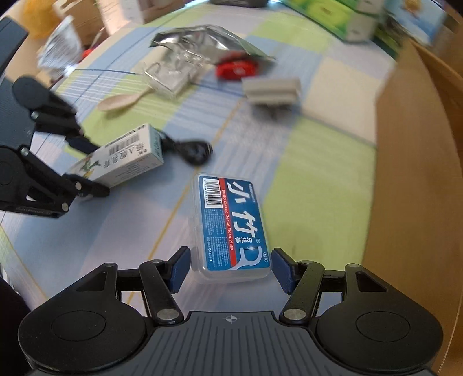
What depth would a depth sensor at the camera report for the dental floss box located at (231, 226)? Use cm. 13.9 centimetres.
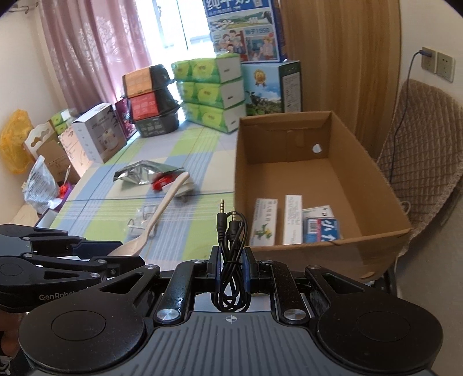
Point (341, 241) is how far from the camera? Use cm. 19.7 centimetres.
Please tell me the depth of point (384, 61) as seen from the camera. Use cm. 55.1 centimetres.
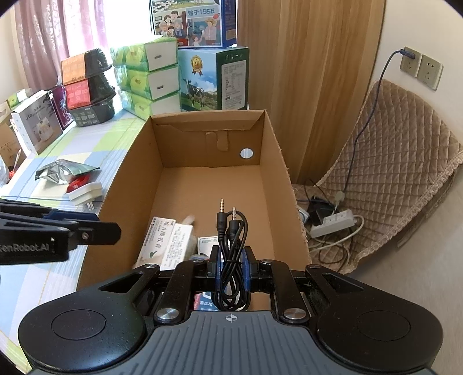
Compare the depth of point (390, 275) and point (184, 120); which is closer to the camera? Point (184, 120).
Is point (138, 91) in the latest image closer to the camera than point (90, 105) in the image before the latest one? Yes.
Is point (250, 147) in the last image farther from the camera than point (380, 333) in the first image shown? Yes.
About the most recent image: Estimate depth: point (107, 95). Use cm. 55.8 centimetres.
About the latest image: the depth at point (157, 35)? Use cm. 43.5 centimetres.
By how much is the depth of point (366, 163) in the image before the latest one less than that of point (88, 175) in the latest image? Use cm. 12.9 centimetres.
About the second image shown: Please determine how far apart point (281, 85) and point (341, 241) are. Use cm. 51.2 centimetres.
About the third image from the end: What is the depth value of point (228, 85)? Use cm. 26.6 centimetres.
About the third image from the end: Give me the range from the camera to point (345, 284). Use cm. 7.1 centimetres.
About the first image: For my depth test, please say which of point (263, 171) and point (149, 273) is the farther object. Point (263, 171).
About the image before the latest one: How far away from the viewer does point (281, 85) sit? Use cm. 54.9 centimetres.
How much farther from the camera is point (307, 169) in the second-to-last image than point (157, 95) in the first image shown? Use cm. 21.5 centimetres.
